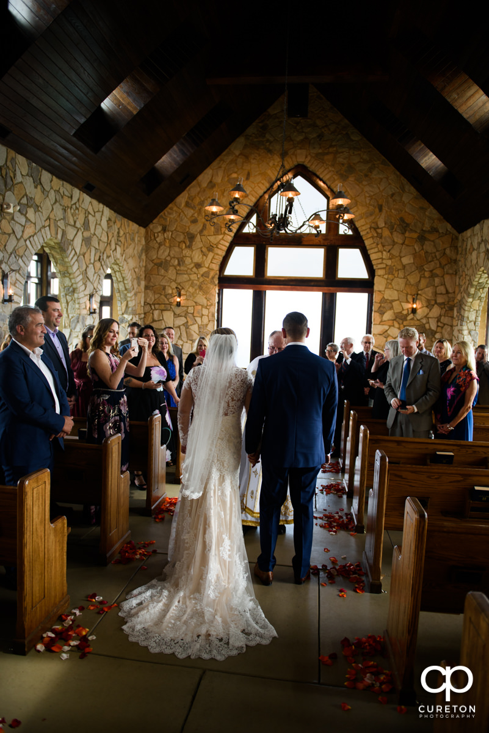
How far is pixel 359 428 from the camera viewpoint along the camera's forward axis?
4.34 m

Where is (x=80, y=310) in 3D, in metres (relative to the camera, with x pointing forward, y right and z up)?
(7.63, -2.60, 0.89)

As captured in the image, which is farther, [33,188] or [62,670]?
[33,188]

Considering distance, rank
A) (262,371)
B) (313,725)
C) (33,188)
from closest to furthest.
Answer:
(313,725) < (262,371) < (33,188)

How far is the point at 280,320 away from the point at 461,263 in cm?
379

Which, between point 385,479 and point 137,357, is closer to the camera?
point 385,479

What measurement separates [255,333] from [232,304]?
834mm

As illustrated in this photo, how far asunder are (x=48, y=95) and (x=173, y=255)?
495 centimetres

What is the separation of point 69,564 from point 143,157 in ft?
22.2

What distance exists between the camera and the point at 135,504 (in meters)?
4.24

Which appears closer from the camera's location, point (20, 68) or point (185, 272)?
point (20, 68)

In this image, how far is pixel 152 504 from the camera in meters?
4.02

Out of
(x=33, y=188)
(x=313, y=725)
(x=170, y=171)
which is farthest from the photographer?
(x=170, y=171)

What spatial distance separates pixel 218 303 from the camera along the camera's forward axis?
35.0ft

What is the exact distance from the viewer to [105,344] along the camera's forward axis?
3641 millimetres

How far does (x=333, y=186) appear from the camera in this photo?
32.4 feet

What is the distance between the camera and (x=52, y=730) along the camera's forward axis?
70.2 inches

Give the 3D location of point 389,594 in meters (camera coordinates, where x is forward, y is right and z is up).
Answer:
(2.39, 0.72, -1.14)

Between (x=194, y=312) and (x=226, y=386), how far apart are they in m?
7.80

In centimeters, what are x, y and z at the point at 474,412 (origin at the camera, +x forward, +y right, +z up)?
(562, 270, -53)

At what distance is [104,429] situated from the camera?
365cm

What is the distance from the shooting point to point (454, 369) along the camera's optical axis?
4.39 m

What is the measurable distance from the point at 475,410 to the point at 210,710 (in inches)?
198
